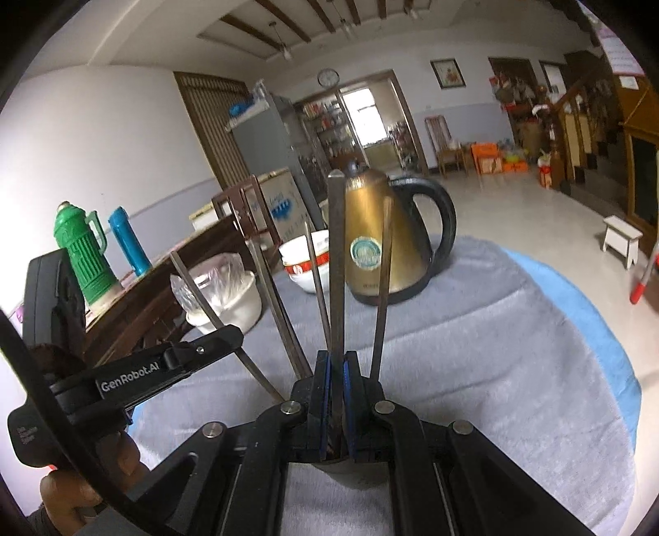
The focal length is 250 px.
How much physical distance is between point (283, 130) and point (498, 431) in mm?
2974

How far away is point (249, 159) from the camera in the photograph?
102.43 inches

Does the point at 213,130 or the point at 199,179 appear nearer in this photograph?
the point at 199,179

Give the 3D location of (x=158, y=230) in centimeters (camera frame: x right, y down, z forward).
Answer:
(-130.4, -44.8, 153.0)

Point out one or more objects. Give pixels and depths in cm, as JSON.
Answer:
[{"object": "grey cloth table", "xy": [494, 371], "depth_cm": 23.9}, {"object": "flat steel handle", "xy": [337, 256], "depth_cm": 8.4}]

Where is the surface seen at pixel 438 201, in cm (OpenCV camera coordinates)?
(16.0, -13.5, 34.5)

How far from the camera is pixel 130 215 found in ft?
4.223

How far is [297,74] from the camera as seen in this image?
322.2 cm

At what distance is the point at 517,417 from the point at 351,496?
0.182 m

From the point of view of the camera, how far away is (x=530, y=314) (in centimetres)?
27.1

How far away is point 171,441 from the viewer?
304mm

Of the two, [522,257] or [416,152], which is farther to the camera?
[416,152]

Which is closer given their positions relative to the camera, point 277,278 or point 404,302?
point 404,302

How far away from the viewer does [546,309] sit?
0.827ft

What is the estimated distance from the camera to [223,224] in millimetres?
853

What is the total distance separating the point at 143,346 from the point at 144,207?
1490mm

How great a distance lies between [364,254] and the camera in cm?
38.1

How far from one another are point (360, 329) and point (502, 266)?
280 mm
